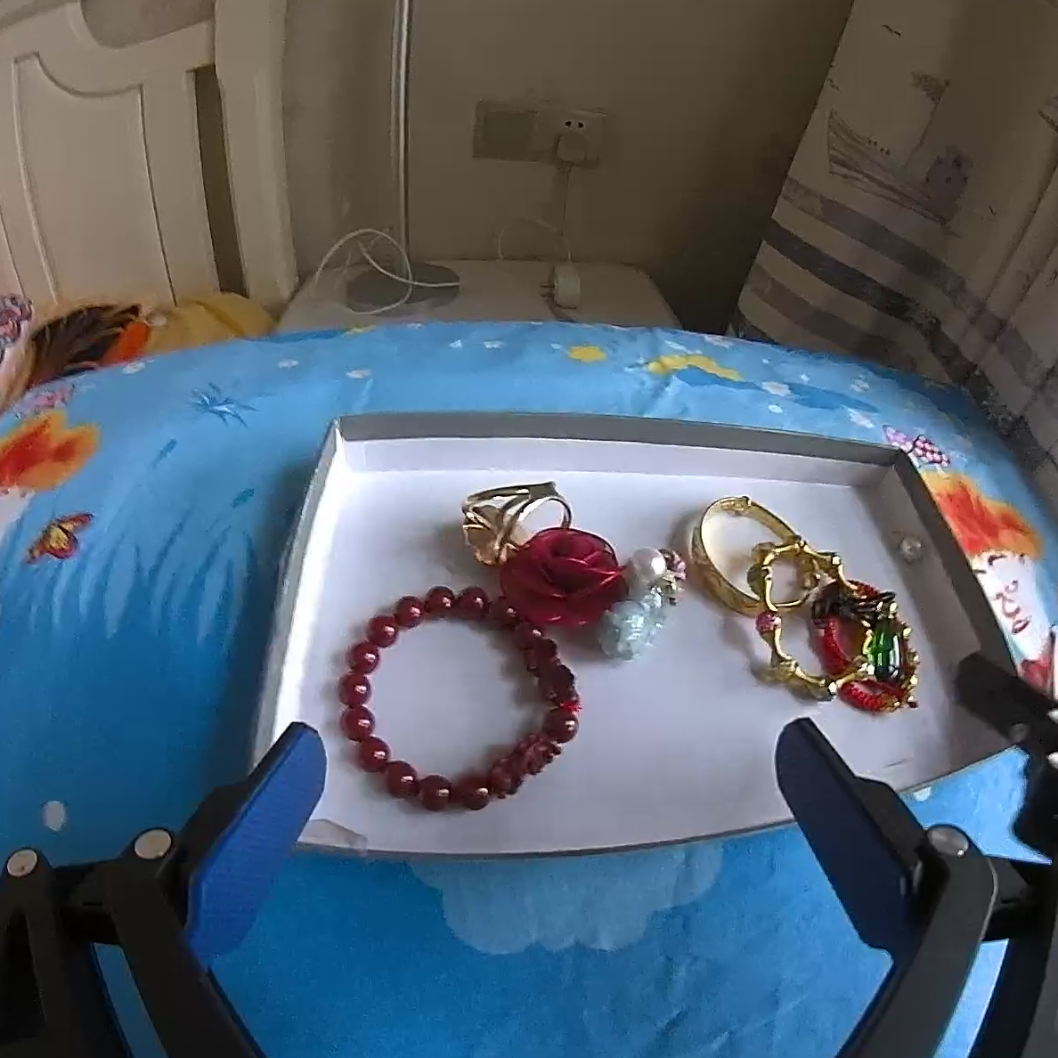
- Which should you avoid if you want the larger object, the tray at pixel <669, 758> or the red fabric rose at pixel <565, 577>?
= the red fabric rose
- Could the robot's hand more easily wrap fully around the red fabric rose at pixel <565, 577> than around the tray at pixel <669, 758>?
= yes
